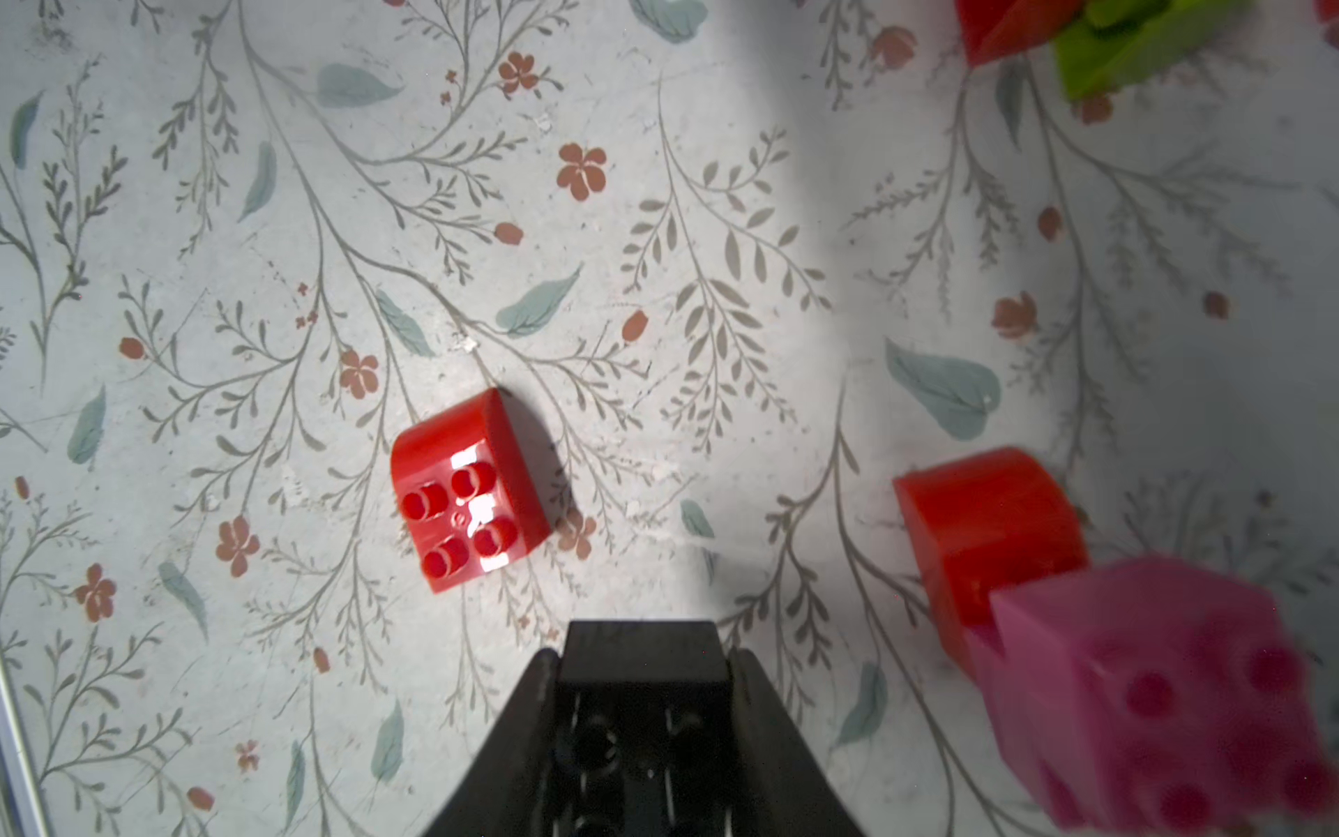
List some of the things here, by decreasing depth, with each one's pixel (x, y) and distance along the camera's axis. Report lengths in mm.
1. red toy brick: [469, 503], 132 mm
2. green toy brick: [1092, 61], 118 mm
3. red toy brick: [977, 526], 113 mm

